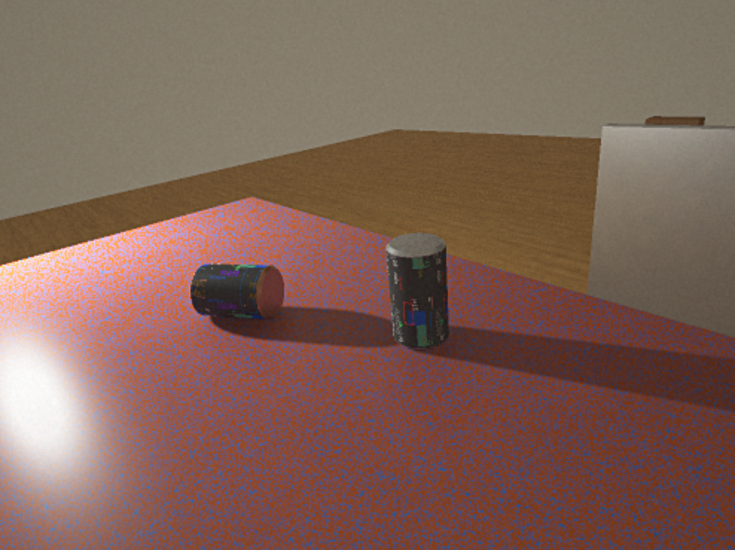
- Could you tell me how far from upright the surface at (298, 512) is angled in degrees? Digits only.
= 90
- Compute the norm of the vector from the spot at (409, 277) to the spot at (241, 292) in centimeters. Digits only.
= 23
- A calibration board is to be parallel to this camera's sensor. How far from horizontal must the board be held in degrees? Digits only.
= 66
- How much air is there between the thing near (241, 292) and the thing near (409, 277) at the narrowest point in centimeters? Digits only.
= 17
